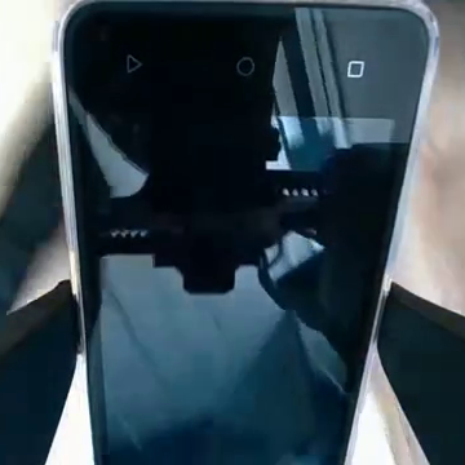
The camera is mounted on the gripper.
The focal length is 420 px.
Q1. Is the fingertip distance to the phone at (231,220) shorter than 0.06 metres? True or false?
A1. True

